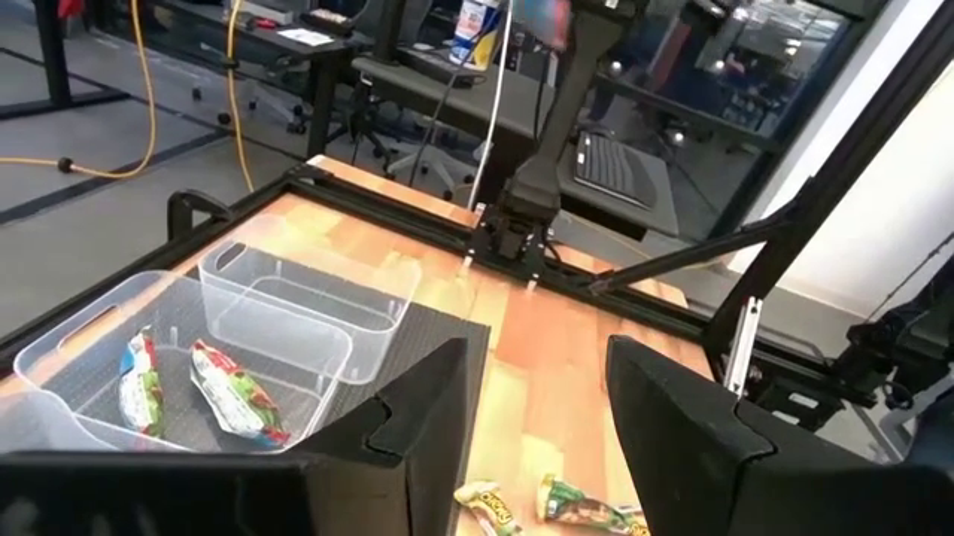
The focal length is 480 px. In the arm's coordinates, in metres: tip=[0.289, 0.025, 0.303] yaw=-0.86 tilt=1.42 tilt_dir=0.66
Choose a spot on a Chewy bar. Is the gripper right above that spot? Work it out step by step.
Chewy bar: at (236, 396)
Going straight down, the gripper lands: below the picture
Offset right in the picture: about -0.129 m
Offset up in the picture: about 0.205 m
Picture right, in the arm's axes = (cos(yaw), sin(yaw)) = (cos(-0.86), sin(-0.86)) = (0.652, -0.758)
Picture up, in the arm's axes = (-sin(yaw), cos(yaw)) = (0.758, 0.652)
Move = offset right * picture right + offset up * picture up = -0.129 * (0.652, -0.758) + 0.205 * (0.758, 0.652) = (0.071, 0.231) m
Goal = tip + move = (0.289, 0.025) + (0.071, 0.231) = (0.360, 0.256) m
Length of the move = sqrt(0.071^2 + 0.231^2) = 0.242 m
Lined up (within 0.02 m)? 0.242 >= 0.02, so no
